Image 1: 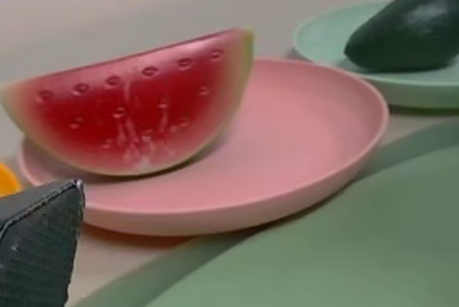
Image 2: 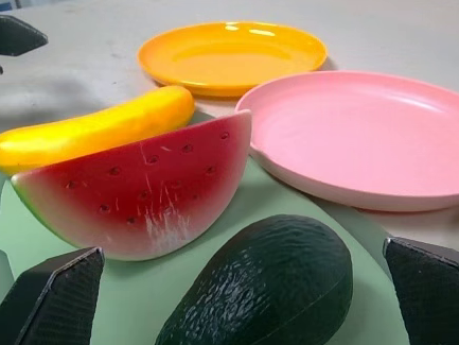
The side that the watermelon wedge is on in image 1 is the left.
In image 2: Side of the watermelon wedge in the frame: left.
